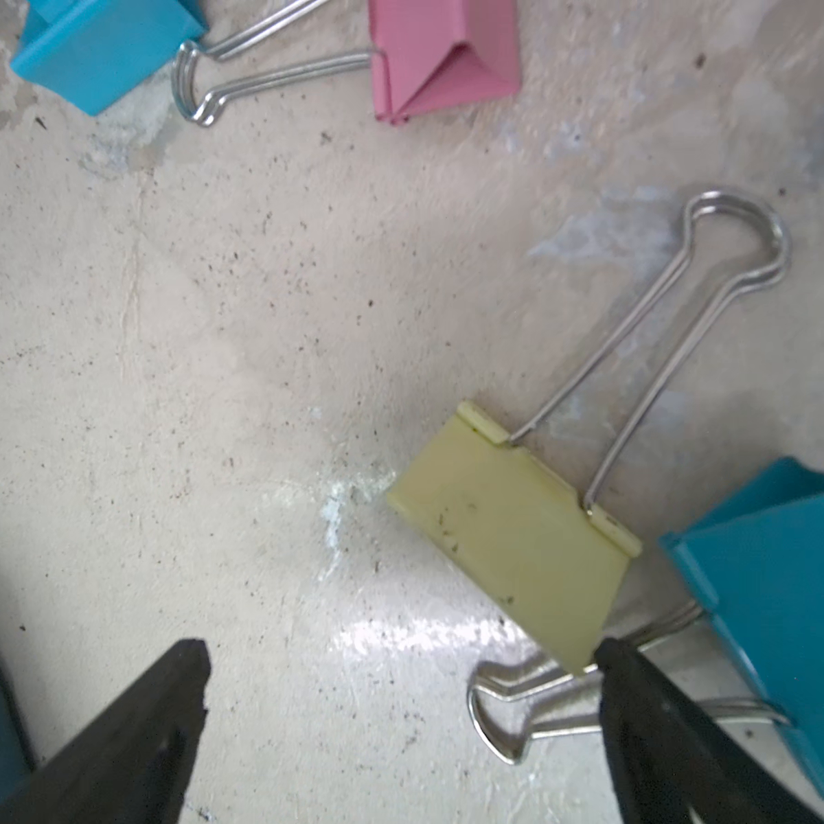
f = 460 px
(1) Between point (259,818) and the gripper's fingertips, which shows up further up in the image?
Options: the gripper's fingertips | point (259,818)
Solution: the gripper's fingertips
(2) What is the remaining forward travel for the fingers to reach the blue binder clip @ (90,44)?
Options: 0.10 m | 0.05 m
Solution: 0.10 m
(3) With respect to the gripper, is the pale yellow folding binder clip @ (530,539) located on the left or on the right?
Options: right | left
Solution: right
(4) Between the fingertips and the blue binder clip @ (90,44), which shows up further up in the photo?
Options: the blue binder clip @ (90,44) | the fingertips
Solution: the blue binder clip @ (90,44)
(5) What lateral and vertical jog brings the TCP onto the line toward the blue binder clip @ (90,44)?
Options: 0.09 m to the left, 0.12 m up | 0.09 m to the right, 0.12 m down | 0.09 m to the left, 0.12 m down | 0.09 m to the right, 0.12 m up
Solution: 0.09 m to the left, 0.12 m up
